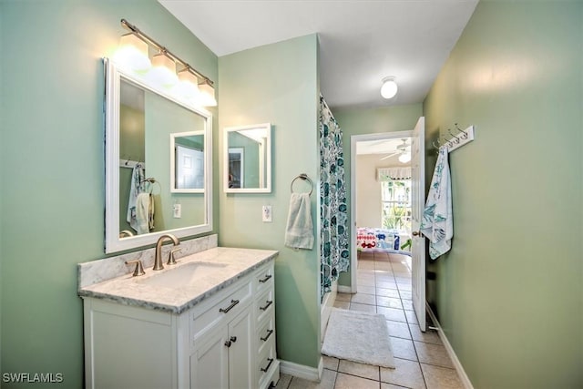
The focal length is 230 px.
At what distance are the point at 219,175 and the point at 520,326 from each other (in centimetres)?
203

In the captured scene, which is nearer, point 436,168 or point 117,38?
point 117,38

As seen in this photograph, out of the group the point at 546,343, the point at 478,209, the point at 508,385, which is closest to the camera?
the point at 546,343

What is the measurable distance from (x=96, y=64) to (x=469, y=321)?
2.68 meters

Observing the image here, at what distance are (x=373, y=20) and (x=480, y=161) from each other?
117 centimetres

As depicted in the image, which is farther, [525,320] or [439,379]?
[439,379]

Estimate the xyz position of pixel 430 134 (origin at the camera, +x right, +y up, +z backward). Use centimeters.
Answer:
(157, 68, -254)

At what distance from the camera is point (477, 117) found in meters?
1.45

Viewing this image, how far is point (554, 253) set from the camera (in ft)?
2.80

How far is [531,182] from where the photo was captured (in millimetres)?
961

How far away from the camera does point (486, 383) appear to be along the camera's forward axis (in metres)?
1.33

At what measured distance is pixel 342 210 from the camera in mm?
2945

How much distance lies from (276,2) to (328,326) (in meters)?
2.73

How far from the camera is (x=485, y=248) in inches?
53.3

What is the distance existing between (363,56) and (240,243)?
1923mm

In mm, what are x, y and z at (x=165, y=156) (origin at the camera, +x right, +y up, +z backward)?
(-807, 245, -1444)

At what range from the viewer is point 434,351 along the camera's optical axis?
77.2 inches

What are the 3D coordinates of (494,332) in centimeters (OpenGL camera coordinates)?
(113, -77, -126)

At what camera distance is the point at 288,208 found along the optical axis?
1.72 meters

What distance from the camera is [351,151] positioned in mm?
3162

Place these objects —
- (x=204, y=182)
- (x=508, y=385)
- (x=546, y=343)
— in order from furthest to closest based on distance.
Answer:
(x=204, y=182) > (x=508, y=385) > (x=546, y=343)

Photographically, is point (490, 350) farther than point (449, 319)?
No

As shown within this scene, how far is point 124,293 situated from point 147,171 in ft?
2.27
